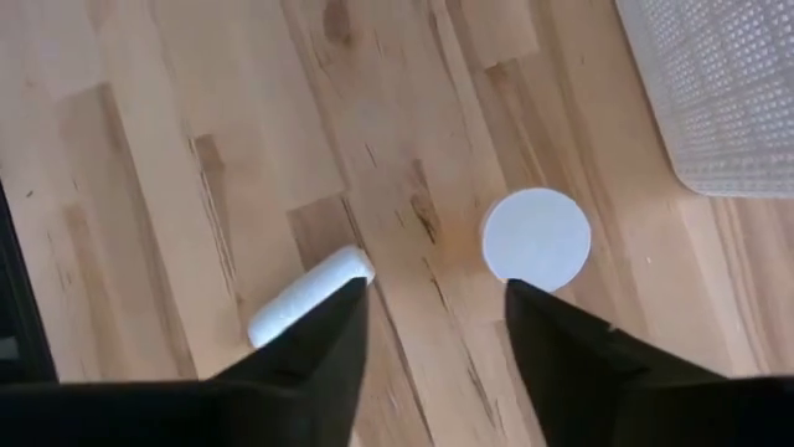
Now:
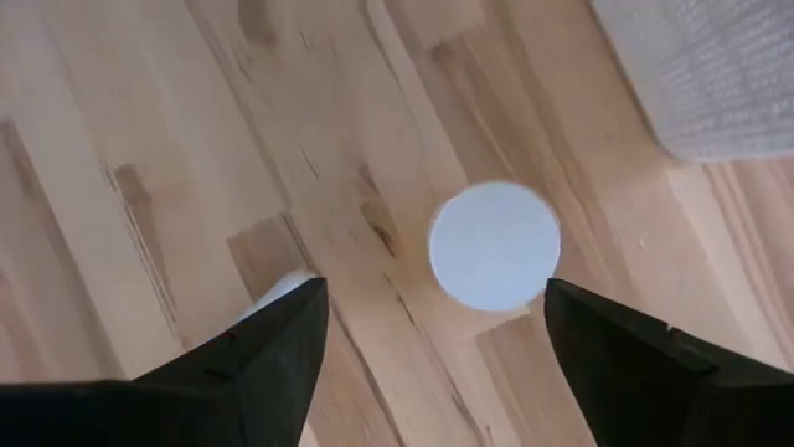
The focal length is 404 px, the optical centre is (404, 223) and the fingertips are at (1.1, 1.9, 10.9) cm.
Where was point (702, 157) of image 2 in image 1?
[709, 191]
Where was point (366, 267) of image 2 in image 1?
[408, 250]
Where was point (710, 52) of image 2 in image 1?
[728, 107]
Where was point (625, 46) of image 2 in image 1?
[655, 90]
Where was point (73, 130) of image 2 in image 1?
[163, 99]
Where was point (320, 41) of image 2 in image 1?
[392, 47]
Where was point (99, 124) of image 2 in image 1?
[187, 97]
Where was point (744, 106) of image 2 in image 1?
[750, 153]
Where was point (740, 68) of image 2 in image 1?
[750, 123]
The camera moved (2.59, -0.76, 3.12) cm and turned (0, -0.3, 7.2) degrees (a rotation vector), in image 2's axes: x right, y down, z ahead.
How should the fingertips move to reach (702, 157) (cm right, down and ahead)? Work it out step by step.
In image 1: (709, 191)
Lens distortion: small
Without the rotation = (709, 191) rotated by (0, 0.3, -7.2) degrees = (706, 153)
Parallax in x = 706 - 702 = 4 px, too small to triangulate
Estimated depth: about 17.4 cm
Right of the camera: about 13.0 cm
Down from the camera: about -2.9 cm
Offset = (right, down, depth) - fingertips = (13.0, -2.9, 17.4) - (1.1, 1.9, 10.9) = (11.9, -4.8, 6.5) cm
Between the fingers? no
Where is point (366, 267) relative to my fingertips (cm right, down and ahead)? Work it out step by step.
In image 1: (408, 250)
Lens distortion: small
Without the rotation = (408, 250) rotated by (0, 0.3, -7.2) degrees = (413, 249)
Parallax in x = 413 - 366 = 47 px
Pixels from centre = 413 - 404 = 9 px
Depth = (focal length * move right - pixels from centre * move ahead) / parallax = (404 * 2.59 - 9 * 3.12) / 47 = (1046.36 - 28.08) / 47 = 1018.28 / 47 = 21.7 cm
Right of the camera = (x - centre x) * depth / focal length = (366 - 404) * 21.7 / 404 = -2.0 cm
Down from the camera = (y - centre y) * depth / focal length = (267 - 223) * 21.7 / 404 = 2.4 cm
Offset = (right, down, depth) - fingertips = (-2.0, 2.4, 21.7) - (1.1, 1.9, 10.9) = (-3.1, 0.5, 10.8) cm
Between the fingers? no
